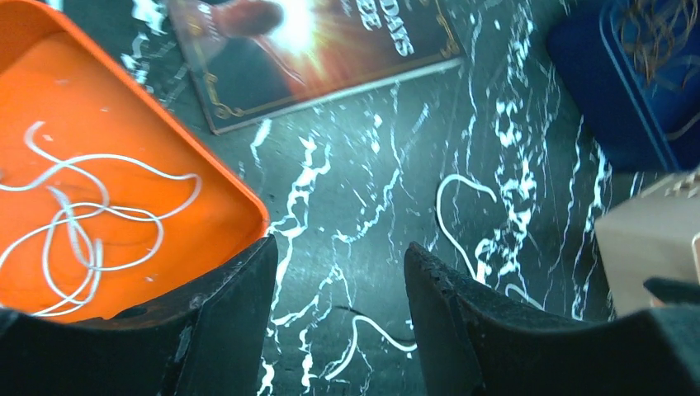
Q: From this vantage point, how far off is the surface at column 44, row 91? Round it.
A: 0.23 m
Q: From this vantage point, how far off is the surface at column 87, row 110? Round it.
A: 0.24 m
Q: From this vantage point, how far off is the surface at column 187, row 364? Round it.
A: 0.06 m
